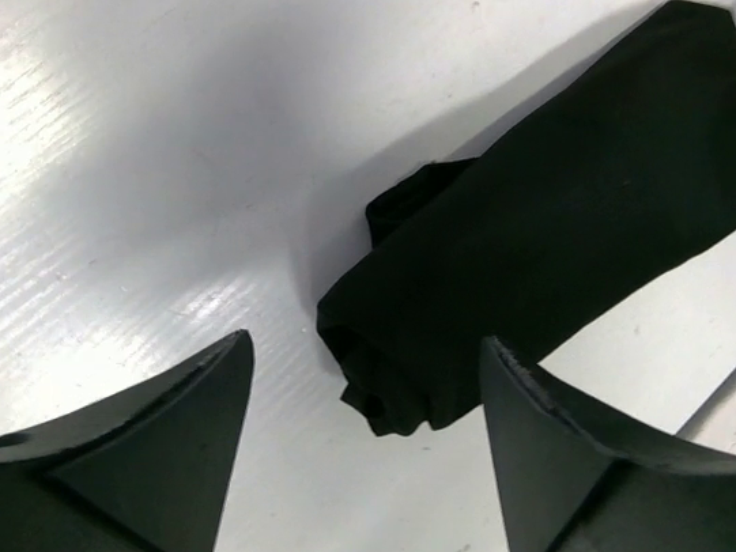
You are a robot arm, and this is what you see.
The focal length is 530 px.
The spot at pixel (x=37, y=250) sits 172 millimetres from the camera.
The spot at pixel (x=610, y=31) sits 237 millimetres from the camera.
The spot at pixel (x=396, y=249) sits 206 millimetres from the camera.
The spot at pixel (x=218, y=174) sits 187 millimetres from the camera.
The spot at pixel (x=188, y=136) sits 180 millimetres from the camera.
